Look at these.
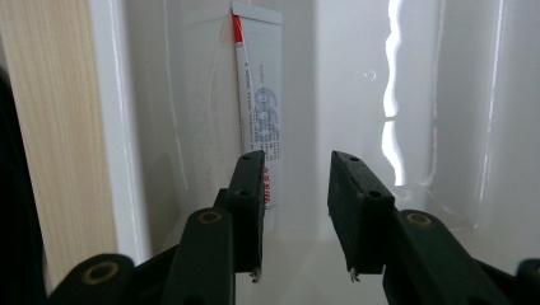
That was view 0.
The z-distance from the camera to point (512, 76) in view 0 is 0.170 m.
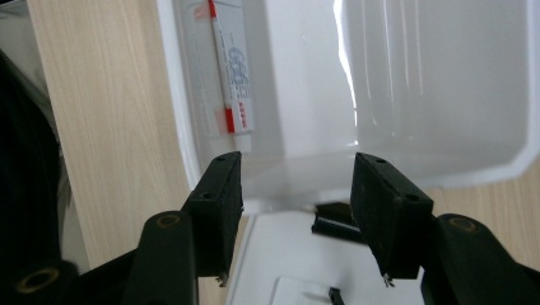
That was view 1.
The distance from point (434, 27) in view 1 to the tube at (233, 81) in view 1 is 0.194 m.
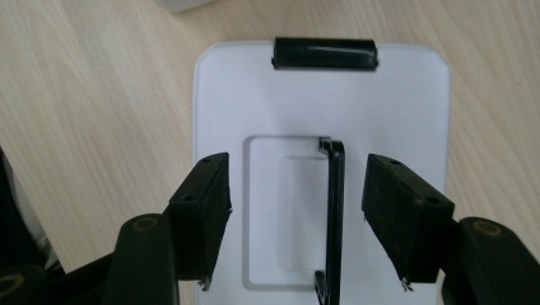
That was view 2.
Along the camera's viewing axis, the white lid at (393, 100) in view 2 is 0.211 m out.
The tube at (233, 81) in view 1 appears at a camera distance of 0.234 m.
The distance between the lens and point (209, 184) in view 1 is 0.080 m.
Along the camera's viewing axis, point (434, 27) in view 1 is 0.255 m out.
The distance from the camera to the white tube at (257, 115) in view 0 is 0.166 m.
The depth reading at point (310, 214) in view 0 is 0.191 m.
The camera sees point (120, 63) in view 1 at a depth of 0.250 m.
